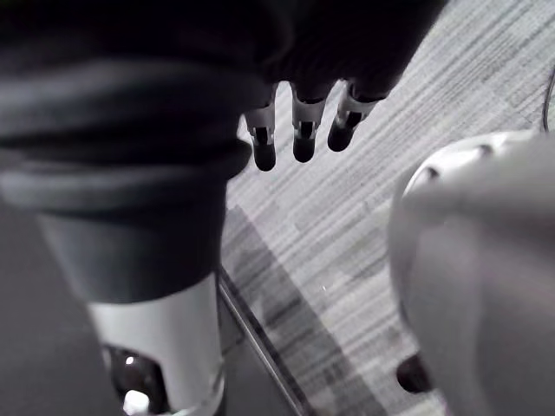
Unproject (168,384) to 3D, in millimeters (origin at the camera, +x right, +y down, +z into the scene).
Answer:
(-25, 41, 64)

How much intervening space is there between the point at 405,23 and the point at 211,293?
8.8cm

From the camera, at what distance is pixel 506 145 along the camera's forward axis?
0.144 m

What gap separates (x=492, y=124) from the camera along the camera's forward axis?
1.641ft

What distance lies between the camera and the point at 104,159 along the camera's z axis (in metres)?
0.048

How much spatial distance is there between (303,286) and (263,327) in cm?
15.1

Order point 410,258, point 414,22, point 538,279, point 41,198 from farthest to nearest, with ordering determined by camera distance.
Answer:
1. point 410,258
2. point 538,279
3. point 414,22
4. point 41,198

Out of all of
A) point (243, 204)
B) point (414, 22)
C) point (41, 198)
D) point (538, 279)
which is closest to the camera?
point (41, 198)

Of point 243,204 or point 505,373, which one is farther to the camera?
point 243,204

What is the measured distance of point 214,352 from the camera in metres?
0.078

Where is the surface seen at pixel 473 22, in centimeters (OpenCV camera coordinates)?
(40.2, -39.3, 52.3)

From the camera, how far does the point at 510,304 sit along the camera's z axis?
0.101 meters

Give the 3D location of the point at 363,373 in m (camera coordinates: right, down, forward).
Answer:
(0.193, 0.329, 0.559)

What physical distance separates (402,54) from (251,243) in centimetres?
63.4

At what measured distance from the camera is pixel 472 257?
11.6cm

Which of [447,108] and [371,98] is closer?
[371,98]

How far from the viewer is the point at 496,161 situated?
13.3 cm

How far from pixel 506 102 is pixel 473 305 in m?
0.571

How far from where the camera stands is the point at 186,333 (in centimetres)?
6.7

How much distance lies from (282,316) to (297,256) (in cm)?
15.0

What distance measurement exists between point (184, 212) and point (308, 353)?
63.8 centimetres

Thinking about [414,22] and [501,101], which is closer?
[414,22]

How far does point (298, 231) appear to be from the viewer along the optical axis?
2.116 ft
